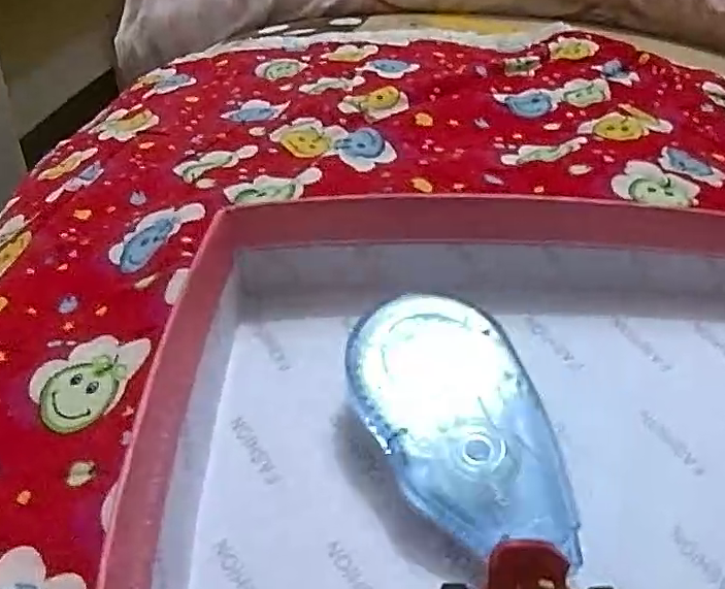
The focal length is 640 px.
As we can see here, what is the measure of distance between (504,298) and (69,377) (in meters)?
0.13

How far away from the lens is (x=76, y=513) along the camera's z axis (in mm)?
144

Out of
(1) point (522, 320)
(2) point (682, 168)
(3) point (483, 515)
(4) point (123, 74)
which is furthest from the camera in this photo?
(4) point (123, 74)

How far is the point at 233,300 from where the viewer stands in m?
0.18

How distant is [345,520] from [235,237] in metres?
0.09

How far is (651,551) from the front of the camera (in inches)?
4.89

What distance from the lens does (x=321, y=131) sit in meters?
0.31

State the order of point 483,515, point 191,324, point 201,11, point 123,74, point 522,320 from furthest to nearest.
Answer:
point 123,74 → point 201,11 → point 522,320 → point 191,324 → point 483,515

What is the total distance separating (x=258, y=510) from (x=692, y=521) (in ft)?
0.34

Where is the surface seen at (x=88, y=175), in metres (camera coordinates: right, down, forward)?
(-0.145, -0.067, 0.307)

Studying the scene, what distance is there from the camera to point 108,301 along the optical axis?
20.8 centimetres

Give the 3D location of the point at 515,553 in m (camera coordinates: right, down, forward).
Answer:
(0.027, 0.048, 0.107)

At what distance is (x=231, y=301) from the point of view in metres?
0.18

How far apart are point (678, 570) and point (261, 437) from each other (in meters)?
0.11

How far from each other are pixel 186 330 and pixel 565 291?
0.356ft

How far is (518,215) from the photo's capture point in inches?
6.88

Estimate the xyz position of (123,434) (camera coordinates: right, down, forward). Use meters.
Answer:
(-0.065, 0.033, 0.158)

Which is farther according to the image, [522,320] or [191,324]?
[522,320]

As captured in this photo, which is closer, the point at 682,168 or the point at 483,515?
the point at 483,515

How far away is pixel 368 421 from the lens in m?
0.14

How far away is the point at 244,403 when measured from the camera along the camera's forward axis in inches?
6.47

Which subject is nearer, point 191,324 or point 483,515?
point 483,515

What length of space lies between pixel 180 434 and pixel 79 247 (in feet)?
0.45
